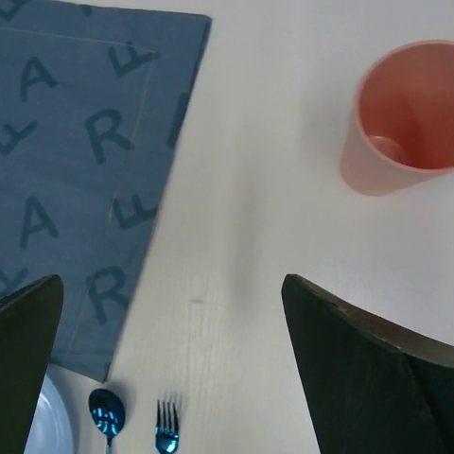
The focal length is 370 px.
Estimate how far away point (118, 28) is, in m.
0.417
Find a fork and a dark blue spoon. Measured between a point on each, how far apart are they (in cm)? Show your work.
Fork: pixel (166, 426), depth ≈ 35.7 cm
Dark blue spoon: pixel (106, 407), depth ≈ 35.3 cm
Offset across the image ≈ 6.1 cm
Depth offset = 35.7 - 35.3 = 0.4 cm
Distance = √(offset across the image² + depth offset²) = √(6.1² + 0.4²) = 6.1 cm
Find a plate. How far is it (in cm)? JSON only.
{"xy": [51, 437], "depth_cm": 37.9}
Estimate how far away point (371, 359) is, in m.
0.083
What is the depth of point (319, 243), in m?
0.344
